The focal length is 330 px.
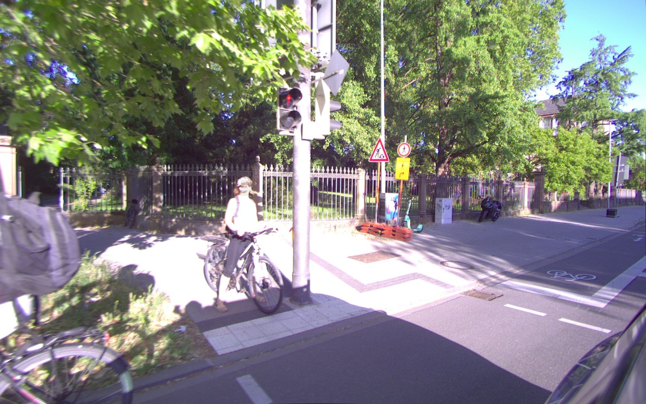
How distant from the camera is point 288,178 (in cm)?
1036

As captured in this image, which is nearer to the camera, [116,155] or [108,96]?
[108,96]

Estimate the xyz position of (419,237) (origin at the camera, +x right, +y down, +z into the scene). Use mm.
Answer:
(3085, 1167, 10207)

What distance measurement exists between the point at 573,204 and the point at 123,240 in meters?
30.9

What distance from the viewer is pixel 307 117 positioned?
4.61 m

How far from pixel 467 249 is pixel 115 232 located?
10.7 metres

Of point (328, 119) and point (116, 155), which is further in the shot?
point (116, 155)

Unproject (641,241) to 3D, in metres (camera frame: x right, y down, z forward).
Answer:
(10.83, 1.40, 11.22)

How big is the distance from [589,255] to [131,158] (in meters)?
20.2

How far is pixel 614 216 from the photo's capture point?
20.1m

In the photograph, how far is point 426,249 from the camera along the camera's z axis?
8.61m

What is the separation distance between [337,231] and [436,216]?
532 cm

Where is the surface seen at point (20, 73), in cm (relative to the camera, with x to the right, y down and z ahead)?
(-297, -119, 333)

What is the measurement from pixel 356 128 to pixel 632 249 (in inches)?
350

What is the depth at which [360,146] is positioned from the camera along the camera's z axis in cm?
1510

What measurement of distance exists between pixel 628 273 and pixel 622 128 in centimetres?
5043

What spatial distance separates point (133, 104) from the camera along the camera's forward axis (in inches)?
202

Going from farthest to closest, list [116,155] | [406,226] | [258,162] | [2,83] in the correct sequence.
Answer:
[258,162], [116,155], [406,226], [2,83]

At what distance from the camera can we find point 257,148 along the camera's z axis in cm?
2605

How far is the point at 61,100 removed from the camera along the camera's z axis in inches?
139

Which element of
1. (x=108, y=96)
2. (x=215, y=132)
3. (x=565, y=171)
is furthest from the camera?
(x=565, y=171)

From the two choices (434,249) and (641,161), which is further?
(641,161)

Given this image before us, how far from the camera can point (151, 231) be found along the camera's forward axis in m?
10.8
